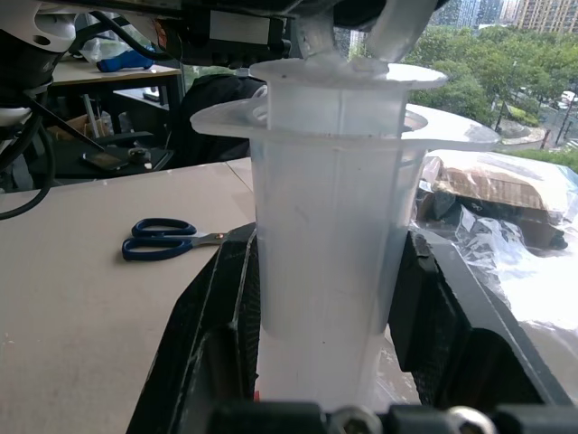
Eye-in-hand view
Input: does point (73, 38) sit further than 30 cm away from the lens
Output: Nope
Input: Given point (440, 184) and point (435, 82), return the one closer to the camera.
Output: Point (435, 82)
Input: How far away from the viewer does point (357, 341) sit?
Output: Roughly 8.7 cm
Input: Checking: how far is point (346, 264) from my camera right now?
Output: Roughly 7.7 cm
